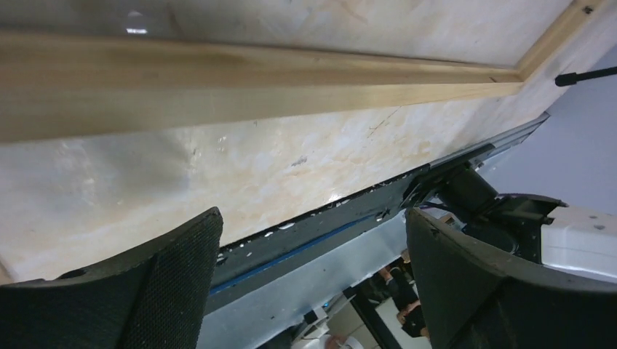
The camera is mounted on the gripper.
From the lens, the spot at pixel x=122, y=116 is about 9.4 cm away.
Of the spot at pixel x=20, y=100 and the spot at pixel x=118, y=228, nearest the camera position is the spot at pixel x=20, y=100.
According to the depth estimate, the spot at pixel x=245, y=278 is 29.5 cm from the camera.
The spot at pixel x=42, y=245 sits 12.9 cm from the camera.
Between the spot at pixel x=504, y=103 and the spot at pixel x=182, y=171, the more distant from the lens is the spot at pixel x=504, y=103.
